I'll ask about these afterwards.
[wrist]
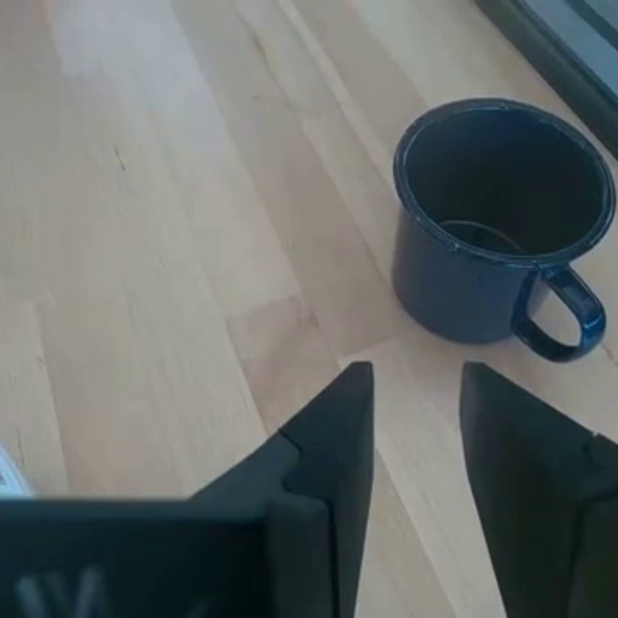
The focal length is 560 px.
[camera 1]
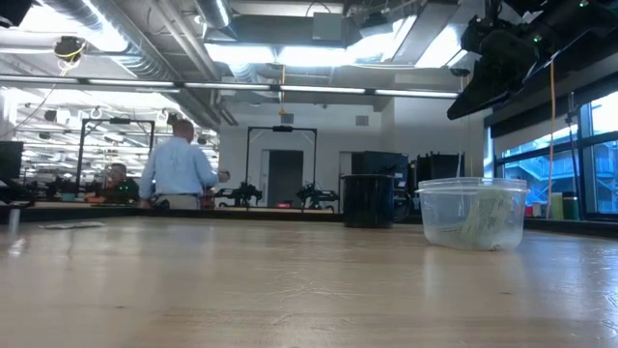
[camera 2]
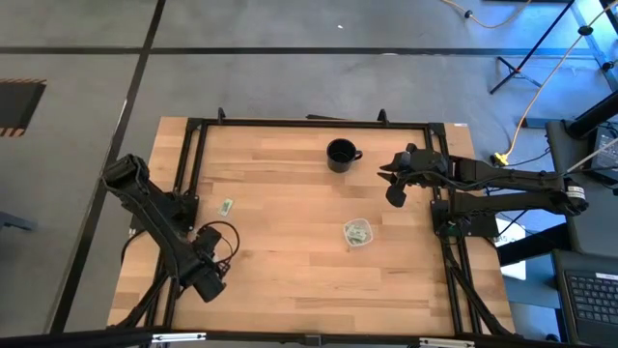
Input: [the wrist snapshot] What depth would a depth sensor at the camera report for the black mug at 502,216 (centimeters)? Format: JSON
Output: {"value_cm": 32.9}
